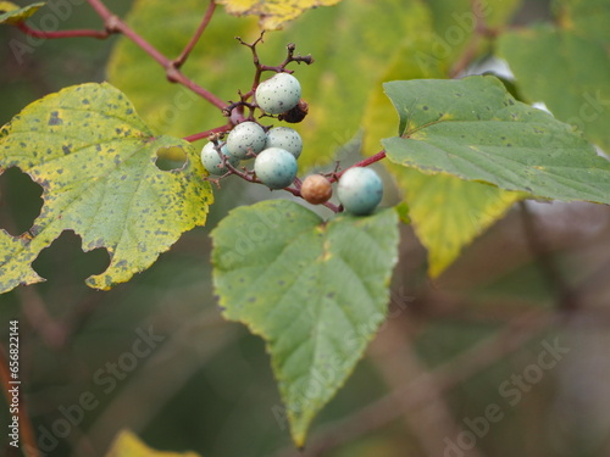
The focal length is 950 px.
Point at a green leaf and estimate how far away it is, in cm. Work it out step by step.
Position in the image: (305, 293)
Endpoints: (290, 202), (303, 441)
Span in the image = sqrt((303 - 290)^2 + (441 - 202)^2) = 239 px
True span ≈ 3.8 cm
Distance from the camera = focal length * true span / span in the image = 950 * 3.8 / 239 = 15.1 cm
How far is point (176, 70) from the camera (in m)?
0.20
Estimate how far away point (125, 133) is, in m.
0.18
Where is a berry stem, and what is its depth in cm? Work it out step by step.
Position in the image: (359, 165)
Endpoints: (328, 179), (384, 152)
Span in the image = sqrt((384 - 328)^2 + (179 - 152)^2) = 62 px
True span ≈ 1.1 cm
Distance from the camera = focal length * true span / span in the image = 950 * 1.1 / 62 = 16.9 cm
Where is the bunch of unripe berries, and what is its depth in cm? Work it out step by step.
Position in the image: (287, 152)
Endpoints: (237, 124), (376, 205)
Span in the image = sqrt((376 - 237)^2 + (205 - 124)^2) = 161 px
True span ≈ 2.8 cm
Distance from the camera = focal length * true span / span in the image = 950 * 2.8 / 161 = 16.5 cm
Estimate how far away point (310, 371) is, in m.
0.14
